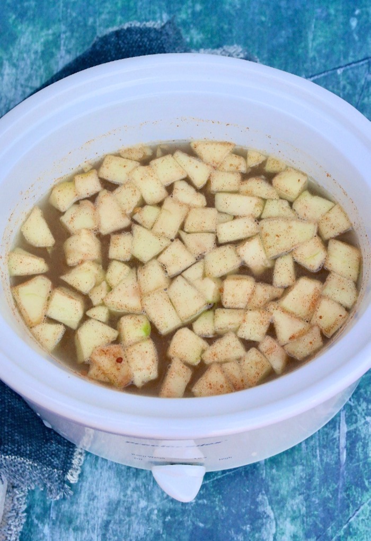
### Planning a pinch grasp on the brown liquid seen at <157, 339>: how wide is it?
Approximately 25.2 cm.

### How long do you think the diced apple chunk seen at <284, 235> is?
Approximately 4.1 cm.

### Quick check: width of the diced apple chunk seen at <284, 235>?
Approximately 2.5 cm.

